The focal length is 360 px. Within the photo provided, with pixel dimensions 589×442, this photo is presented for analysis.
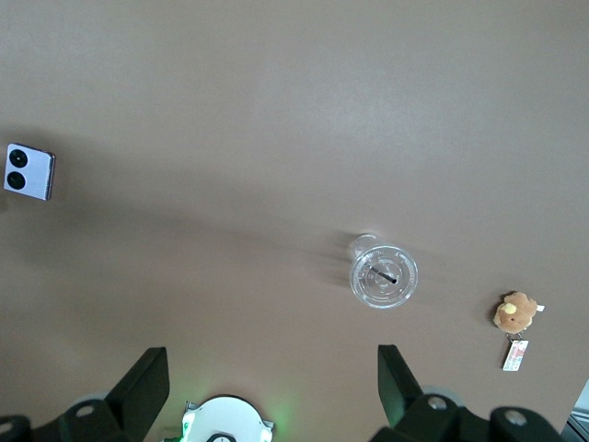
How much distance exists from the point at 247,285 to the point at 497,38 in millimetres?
602

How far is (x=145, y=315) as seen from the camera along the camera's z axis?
695 mm

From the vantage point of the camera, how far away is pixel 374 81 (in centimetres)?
59.1

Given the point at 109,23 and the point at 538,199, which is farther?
the point at 538,199

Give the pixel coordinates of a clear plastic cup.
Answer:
(384,274)

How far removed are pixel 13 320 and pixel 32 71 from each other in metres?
0.479

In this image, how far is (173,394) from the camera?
0.735m

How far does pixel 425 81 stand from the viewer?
589 mm

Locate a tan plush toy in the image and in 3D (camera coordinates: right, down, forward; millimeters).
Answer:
(514, 312), at (397, 164, 642)

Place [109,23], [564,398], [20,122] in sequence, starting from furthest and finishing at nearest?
[564,398]
[20,122]
[109,23]

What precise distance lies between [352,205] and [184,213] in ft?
1.001

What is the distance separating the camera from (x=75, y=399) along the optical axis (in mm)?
743

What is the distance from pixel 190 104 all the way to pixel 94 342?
1.665 ft

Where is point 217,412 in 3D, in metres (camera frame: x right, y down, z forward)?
(-0.156, 0.376, 0.698)

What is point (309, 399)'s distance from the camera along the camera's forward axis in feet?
2.398

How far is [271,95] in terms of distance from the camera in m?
0.599

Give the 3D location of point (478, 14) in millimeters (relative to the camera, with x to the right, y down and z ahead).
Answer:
(291, -334, 565)

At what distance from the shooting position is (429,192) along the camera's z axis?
0.631 meters

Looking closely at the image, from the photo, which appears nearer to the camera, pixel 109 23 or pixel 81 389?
pixel 109 23
